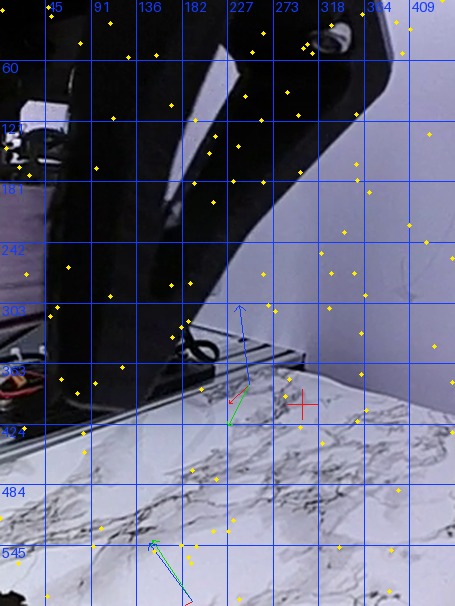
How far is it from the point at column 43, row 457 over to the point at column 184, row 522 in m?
0.105 metres
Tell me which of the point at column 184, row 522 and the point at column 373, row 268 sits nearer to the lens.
the point at column 184, row 522
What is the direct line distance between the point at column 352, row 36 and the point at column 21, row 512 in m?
0.267 metres
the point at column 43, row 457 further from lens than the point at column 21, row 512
yes
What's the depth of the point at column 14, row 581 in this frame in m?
0.218 metres
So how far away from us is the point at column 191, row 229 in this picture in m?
0.084 metres
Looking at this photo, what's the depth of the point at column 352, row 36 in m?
0.084 metres
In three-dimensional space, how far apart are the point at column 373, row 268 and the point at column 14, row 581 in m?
0.418 metres
